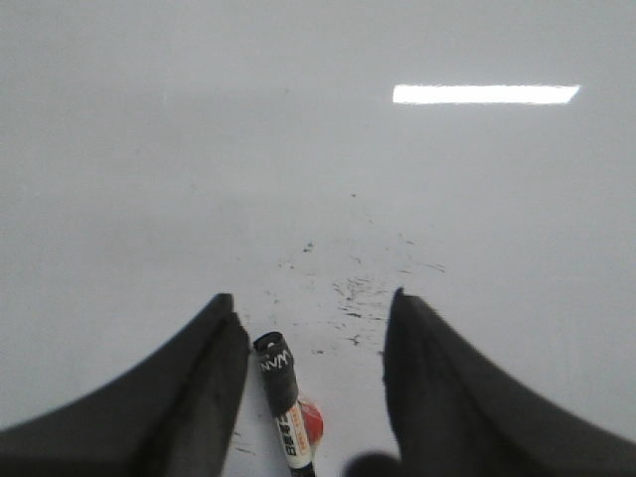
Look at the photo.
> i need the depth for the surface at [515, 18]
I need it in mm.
Estimated at 253 mm.
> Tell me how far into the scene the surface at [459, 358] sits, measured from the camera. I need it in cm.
Close to 9.2 cm.
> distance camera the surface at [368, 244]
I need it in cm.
Roughly 28.8 cm from the viewpoint.
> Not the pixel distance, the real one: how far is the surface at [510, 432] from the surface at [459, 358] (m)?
Around 0.024 m.
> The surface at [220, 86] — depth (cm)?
27.2 cm from the camera.
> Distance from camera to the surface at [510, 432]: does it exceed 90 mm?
nope
